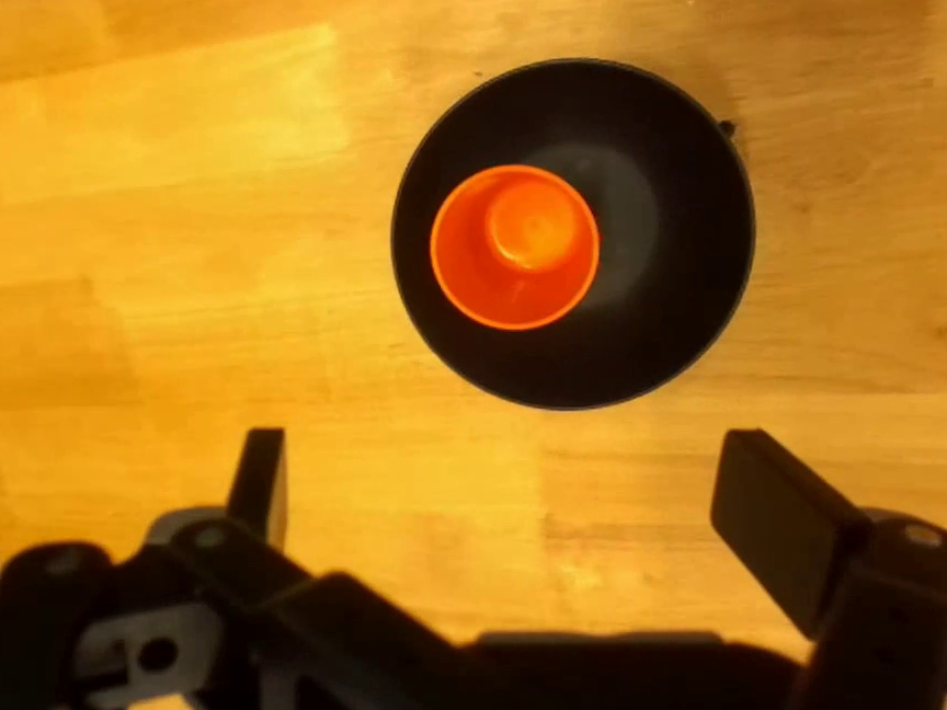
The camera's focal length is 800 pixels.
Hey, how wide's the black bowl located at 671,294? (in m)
Approximately 0.172 meters.

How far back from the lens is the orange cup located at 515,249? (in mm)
Somewhere near 461 millimeters.

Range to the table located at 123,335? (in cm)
57.0 centimeters or so.

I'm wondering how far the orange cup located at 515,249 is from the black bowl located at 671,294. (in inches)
It comes to 3.5 inches.

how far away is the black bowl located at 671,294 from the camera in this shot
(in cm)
About 42.9 centimeters from the camera.

